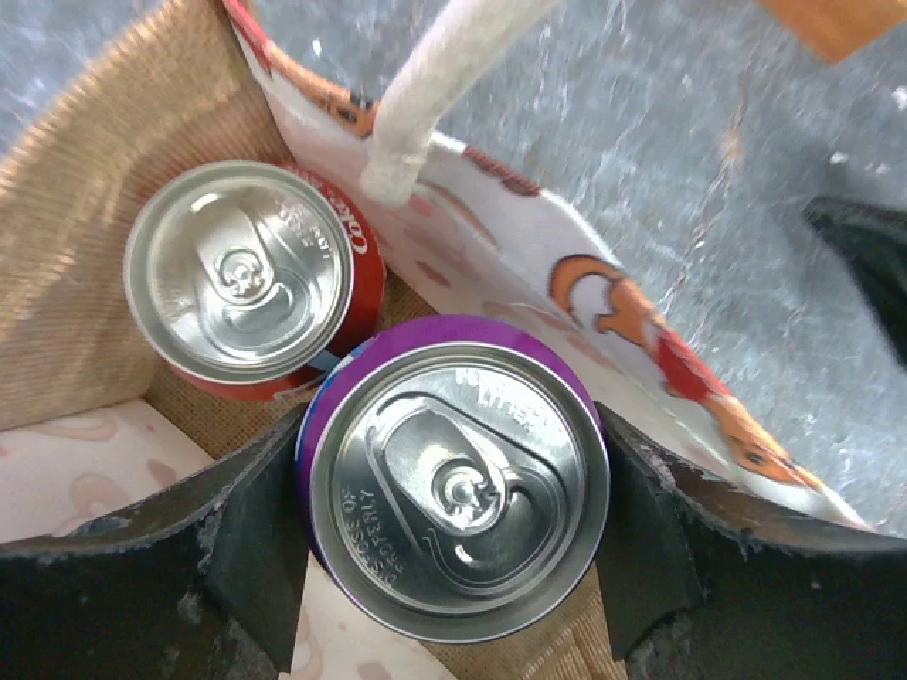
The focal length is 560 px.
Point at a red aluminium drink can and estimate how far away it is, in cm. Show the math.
Pixel: (252, 269)
Edges: (160, 355), (342, 194)
Span in the image = sqrt((342 - 160)^2 + (355 - 194)^2) = 243 px
True span: about 5.9 cm
Depth = focal length * true span / span in the image = 560 * 5.9 / 243 = 13.6 cm
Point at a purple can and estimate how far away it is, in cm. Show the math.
Pixel: (451, 459)
Edges: (412, 320), (499, 634)
Span in the image = sqrt((499 - 412)^2 + (634 - 320)^2) = 326 px
True span: about 6.1 cm
Depth = focal length * true span / span in the image = 560 * 6.1 / 326 = 10.5 cm
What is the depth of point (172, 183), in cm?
12.6
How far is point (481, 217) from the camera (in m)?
0.121
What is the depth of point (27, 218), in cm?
10.8
